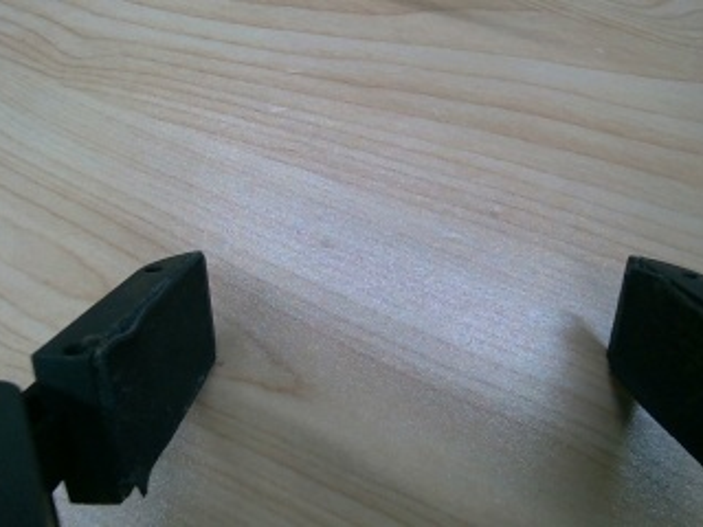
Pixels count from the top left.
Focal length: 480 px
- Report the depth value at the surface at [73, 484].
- about 6.4 centimetres
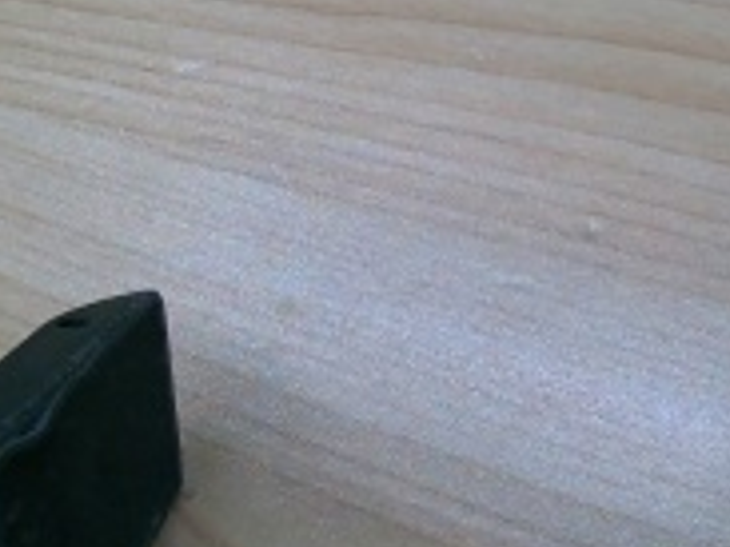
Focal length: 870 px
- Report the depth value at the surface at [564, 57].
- about 12.9 centimetres
